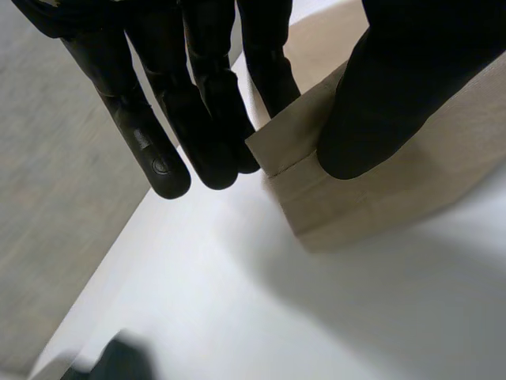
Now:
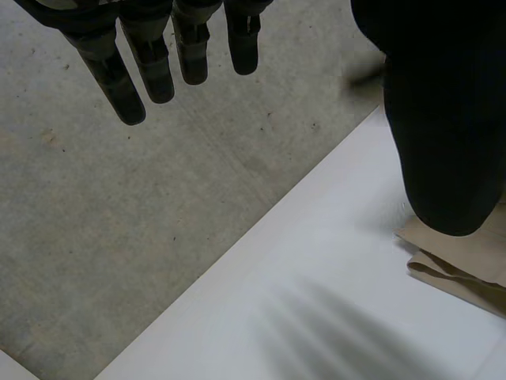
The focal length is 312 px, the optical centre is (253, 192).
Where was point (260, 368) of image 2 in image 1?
[250, 267]
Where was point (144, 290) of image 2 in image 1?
[76, 230]
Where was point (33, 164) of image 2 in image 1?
out of view
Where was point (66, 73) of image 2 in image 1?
out of view
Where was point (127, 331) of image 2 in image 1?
[71, 281]
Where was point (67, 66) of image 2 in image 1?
out of view
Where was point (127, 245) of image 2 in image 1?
[32, 179]
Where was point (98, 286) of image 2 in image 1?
[9, 240]
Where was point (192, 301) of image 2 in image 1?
[141, 225]
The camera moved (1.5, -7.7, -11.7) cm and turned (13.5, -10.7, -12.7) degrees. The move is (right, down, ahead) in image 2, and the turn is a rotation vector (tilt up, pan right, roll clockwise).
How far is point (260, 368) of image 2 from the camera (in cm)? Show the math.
Match in image 1: (250, 267)
Lens distortion: small
With the camera's turn undone = (250, 267) rotated by (-13.5, 10.7, 12.7) degrees = (284, 356)
Parallax in x = 284 − 260 = 24 px
Pixels from centre = 284 − 253 = 31 px
Depth = (focal length × move right − pixels from centre × move ahead) ÷ parallax = (312 × 1.5 − 31 × (-11.7)) ÷ 24 = (468 − (-362.7)) ÷ 24 = 830.7 ÷ 24 = 34.6 cm
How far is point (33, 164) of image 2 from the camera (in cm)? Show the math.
Match in image 1: out of view, so can't triangulate
Depth by eye ≈ 58.3 cm
